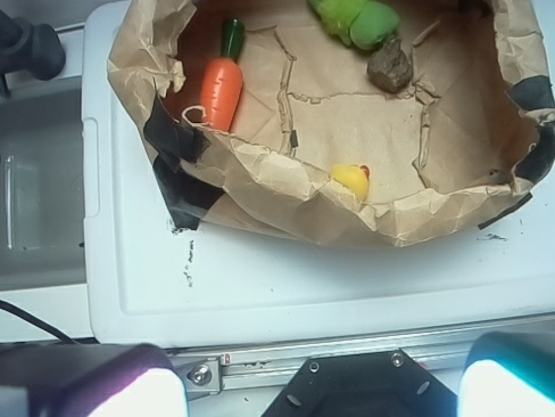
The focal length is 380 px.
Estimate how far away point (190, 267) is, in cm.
29.8
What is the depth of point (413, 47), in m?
0.302
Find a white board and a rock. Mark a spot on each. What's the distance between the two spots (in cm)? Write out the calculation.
White board: at (342, 279), depth ≈ 29.4 cm
Rock: at (390, 67), depth ≈ 28.4 cm
Difference in the image plane ≈ 16.7 cm
Depth difference = 29.4 - 28.4 = 1.0 cm
Straight-line distance = sqrt(difference in the image plane^2 + depth difference^2) = sqrt(16.7^2 + 1.0^2) = 16.7 cm
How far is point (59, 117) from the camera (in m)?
0.342
